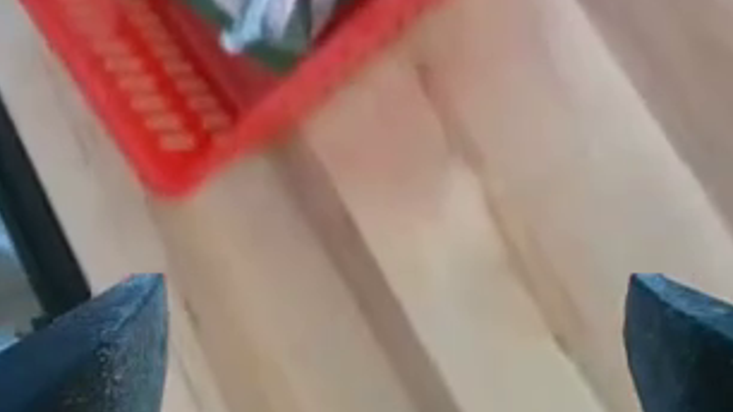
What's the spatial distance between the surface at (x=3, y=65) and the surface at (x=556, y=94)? It comes to 7.7 inches.
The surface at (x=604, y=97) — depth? Estimated at 8.4 inches.
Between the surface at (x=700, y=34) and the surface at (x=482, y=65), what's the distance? Around 2.3 inches.
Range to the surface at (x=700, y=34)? It's 8.1 inches away.
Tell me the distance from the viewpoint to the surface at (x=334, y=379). 9.4 inches from the camera.
